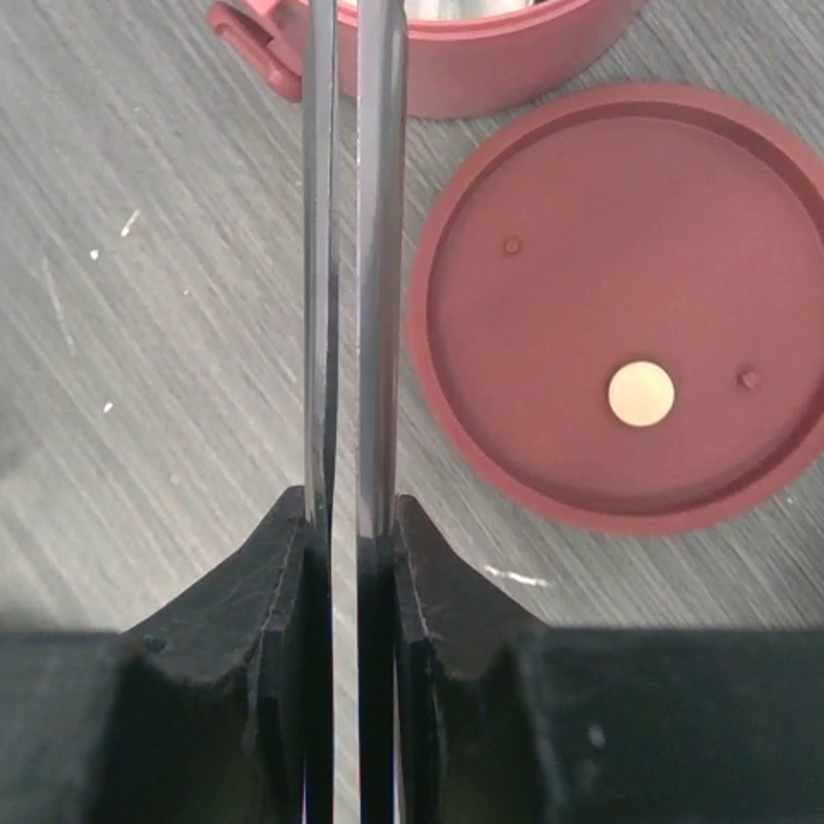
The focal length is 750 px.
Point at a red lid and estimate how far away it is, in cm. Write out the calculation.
Pixel: (639, 327)
Edge pixels: (622, 530), (662, 84)
Size in the image = sqrt((662 - 622)^2 + (530 - 84)^2) = 448 px
True size: about 14.4 cm
Depth = focal length * true size / size in the image = 750 * 14.4 / 448 = 24.1 cm
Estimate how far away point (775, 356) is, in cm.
24.0
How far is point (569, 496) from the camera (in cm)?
25.0
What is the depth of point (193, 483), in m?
0.27
